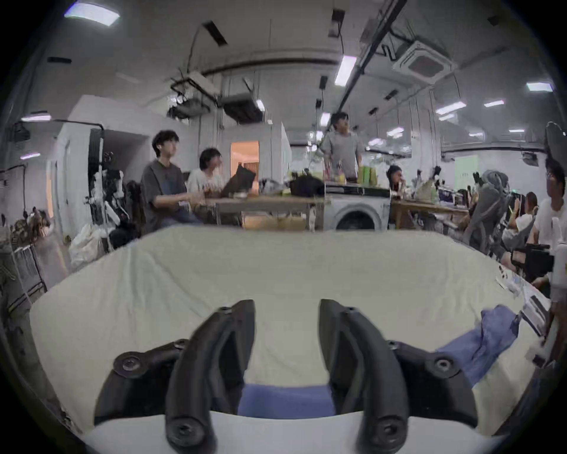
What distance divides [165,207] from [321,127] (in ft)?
26.11

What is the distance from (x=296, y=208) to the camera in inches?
51.10

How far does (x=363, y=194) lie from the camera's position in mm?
1226

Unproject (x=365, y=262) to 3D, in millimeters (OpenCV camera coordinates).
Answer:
(298, 128, 563)

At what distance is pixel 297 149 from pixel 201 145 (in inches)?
171.80

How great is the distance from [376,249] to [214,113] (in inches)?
257.73

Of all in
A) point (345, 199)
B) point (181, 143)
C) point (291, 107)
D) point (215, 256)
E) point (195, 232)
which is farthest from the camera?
point (291, 107)

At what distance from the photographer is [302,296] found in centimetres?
39.1

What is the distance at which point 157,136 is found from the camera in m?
1.06

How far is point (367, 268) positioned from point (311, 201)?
2.139 ft

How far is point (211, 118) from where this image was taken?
15.918 feet

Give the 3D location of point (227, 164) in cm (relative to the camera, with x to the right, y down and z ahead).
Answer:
(-213.7, -240.3, 587.7)

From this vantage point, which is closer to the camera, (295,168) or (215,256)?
(215,256)

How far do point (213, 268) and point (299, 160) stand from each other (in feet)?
26.11

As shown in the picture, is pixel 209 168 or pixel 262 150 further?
pixel 262 150

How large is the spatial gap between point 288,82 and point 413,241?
23.948 feet

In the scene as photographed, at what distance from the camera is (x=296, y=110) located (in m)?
6.66

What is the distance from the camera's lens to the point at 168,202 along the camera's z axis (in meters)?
1.08

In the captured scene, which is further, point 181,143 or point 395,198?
point 181,143

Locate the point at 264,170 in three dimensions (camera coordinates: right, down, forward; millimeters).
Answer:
(-718, -2104, 5979)

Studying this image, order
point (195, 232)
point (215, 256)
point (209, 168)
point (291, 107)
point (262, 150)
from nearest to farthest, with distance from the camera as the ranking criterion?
point (215, 256) → point (195, 232) → point (209, 168) → point (262, 150) → point (291, 107)

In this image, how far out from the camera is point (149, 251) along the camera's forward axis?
56.5cm

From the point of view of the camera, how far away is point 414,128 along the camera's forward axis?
4416 millimetres
